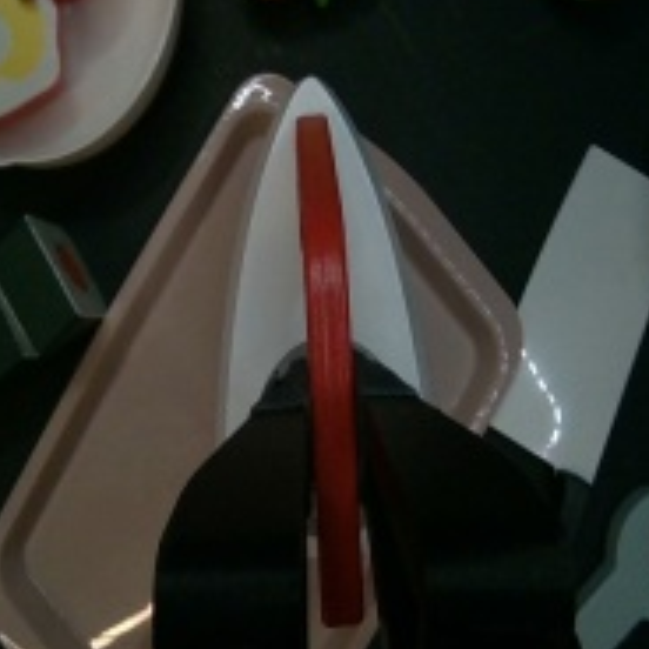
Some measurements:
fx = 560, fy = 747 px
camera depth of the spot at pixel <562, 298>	24.0 cm.
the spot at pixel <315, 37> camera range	23.7 cm.
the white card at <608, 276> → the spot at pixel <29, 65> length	24.6 cm.
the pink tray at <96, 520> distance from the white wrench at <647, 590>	23.2 cm.
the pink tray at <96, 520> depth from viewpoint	23.0 cm.
